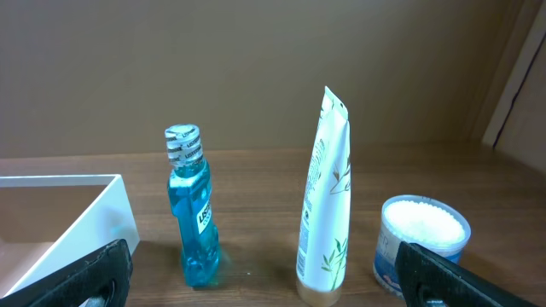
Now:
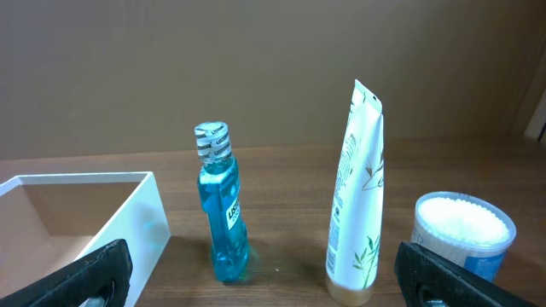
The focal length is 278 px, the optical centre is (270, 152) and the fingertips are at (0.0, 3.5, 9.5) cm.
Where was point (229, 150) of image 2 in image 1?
[200, 153]
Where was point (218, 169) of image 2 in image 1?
[189, 173]
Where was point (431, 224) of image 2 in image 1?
[395, 226]
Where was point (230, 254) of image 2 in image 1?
[201, 258]
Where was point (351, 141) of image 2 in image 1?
[320, 146]
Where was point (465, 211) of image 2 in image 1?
[427, 213]
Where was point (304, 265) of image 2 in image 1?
[276, 268]
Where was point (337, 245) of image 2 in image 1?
[306, 247]
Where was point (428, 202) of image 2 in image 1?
[394, 205]
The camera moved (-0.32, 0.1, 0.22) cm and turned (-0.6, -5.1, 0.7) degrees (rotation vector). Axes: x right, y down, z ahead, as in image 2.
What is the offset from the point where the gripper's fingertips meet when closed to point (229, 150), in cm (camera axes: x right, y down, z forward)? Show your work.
In image 1: (200, 153)
Lens distortion: small
With the camera's turn undone = (200, 153) rotated by (0.6, 5.1, -0.7) degrees = (226, 151)
Shift in x = 226 - 229 = -3 px, too small to triangulate
Estimated depth: about 26.6 cm
Right of the camera = (x - centre x) * depth / focal length = (229 - 270) * 26.6 / 278 = -3.9 cm
Down from the camera = (y - centre y) * depth / focal length = (150 - 152) * 26.6 / 278 = -0.2 cm
From the fingertips = (right, down, depth) - fingertips = (-3.9, -0.2, 26.6) - (0.0, 3.5, 9.5) = (-3.9, -3.7, 17.1) cm
Between the fingers? no
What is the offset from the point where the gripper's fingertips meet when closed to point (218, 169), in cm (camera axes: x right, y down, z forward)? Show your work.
In image 1: (189, 173)
Lens distortion: small
With the camera's turn undone = (189, 173) rotated by (0.6, 5.1, -0.7) degrees = (216, 170)
Shift in x = 216 - 218 = -2 px, too small to triangulate
Estimated depth: about 25.8 cm
Right of the camera = (x - centre x) * depth / focal length = (218 - 270) * 25.8 / 278 = -4.8 cm
Down from the camera = (y - centre y) * depth / focal length = (169 - 152) * 25.8 / 278 = 1.6 cm
From the fingertips = (right, down, depth) - fingertips = (-4.8, 1.6, 25.8) - (0.0, 3.5, 9.5) = (-4.8, -1.9, 16.3) cm
Between the fingers? no
